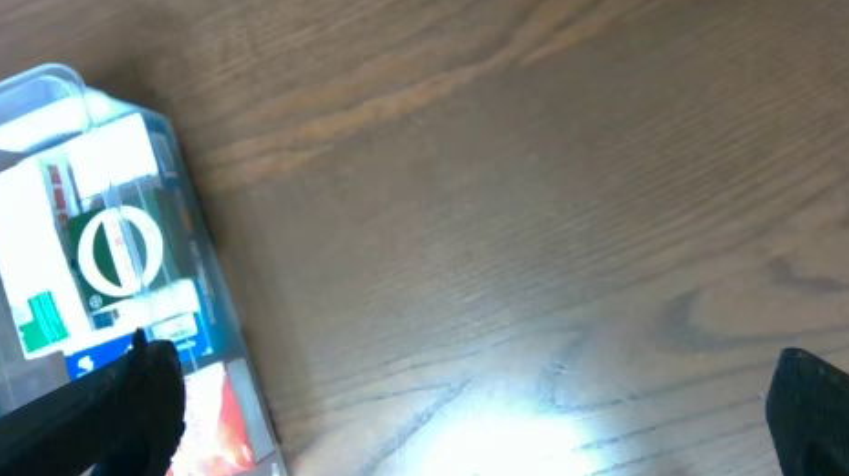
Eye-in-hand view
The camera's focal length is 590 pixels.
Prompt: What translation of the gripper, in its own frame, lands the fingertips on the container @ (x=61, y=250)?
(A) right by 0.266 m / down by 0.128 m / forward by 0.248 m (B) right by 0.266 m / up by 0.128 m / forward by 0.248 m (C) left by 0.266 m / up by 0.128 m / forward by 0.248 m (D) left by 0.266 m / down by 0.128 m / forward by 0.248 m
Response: D

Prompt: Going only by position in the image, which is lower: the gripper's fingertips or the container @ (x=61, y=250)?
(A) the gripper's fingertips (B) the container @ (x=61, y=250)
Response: A

